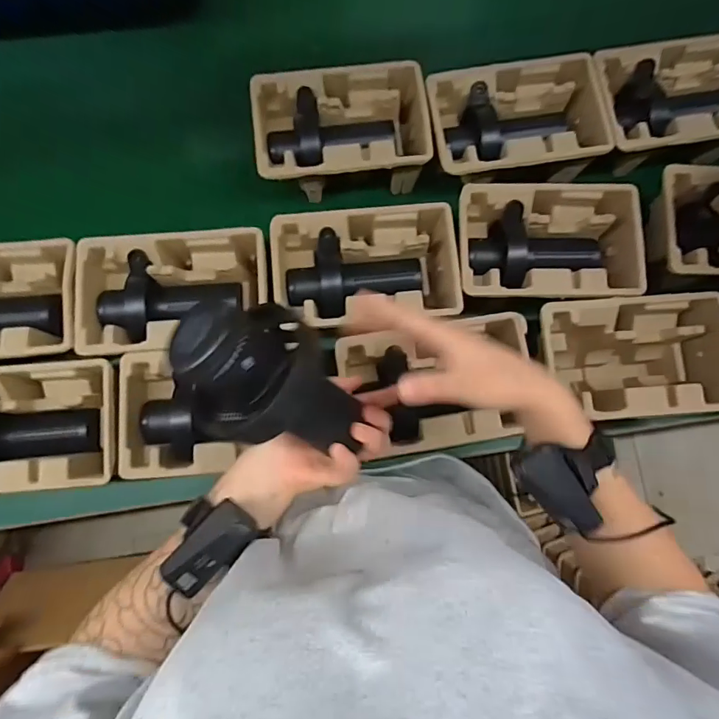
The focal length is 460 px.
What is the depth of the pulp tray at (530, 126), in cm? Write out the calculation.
Endpoints: (431, 118), (607, 118)
True size ≈ 24.4 cm
Apparent size = 607 - 431 = 176 px
Distance = focal length · true size / apparent size = 460 · 24.4 / 176 = 63.8 cm
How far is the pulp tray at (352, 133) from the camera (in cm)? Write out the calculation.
Endpoints: (253, 132), (432, 132)
True size ≈ 25.0 cm
Apparent size = 432 - 253 = 179 px
Distance = focal length · true size / apparent size = 460 · 25.0 / 179 = 64.2 cm
